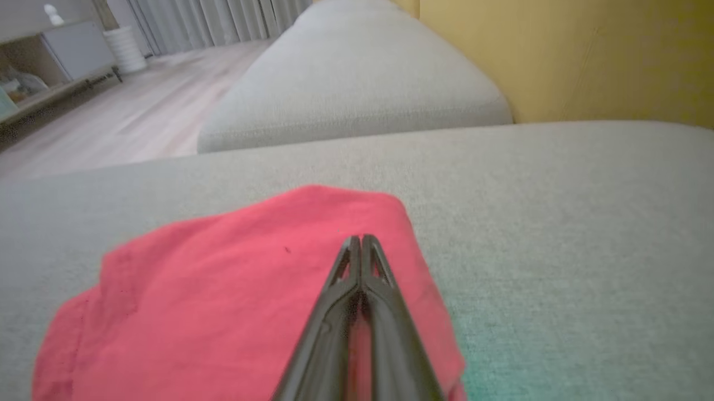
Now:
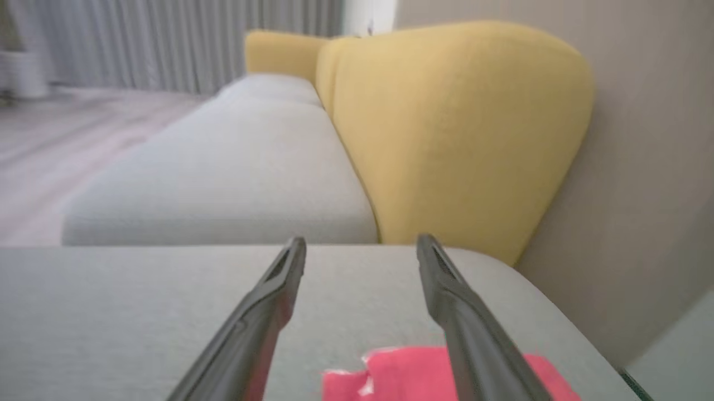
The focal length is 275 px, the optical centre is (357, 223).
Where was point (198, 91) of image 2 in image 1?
[269, 36]
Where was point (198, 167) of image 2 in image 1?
[305, 74]
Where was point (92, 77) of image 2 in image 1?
[177, 42]
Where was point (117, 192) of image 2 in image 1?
[237, 105]
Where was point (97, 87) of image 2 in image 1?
[182, 52]
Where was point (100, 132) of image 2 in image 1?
[195, 89]
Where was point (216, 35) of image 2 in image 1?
out of view
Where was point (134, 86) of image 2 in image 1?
[212, 43]
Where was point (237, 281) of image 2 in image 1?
[395, 154]
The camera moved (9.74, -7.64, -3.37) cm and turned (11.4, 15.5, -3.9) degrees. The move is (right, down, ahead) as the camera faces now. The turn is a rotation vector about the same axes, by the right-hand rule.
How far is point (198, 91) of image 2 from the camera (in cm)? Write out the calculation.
Match in image 1: (269, 36)
Lens distortion: small
Corrected for the turn = (269, 36) rotated by (-11.4, -15.5, 3.9) degrees = (205, 83)
Shift in y = 83 - 91 = -8 px, too small to triangulate
Depth by eye: about 296.0 cm
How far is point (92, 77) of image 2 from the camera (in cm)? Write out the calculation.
Match in image 1: (177, 42)
Lens distortion: too large to triangulate
Depth by eye: about 265.8 cm
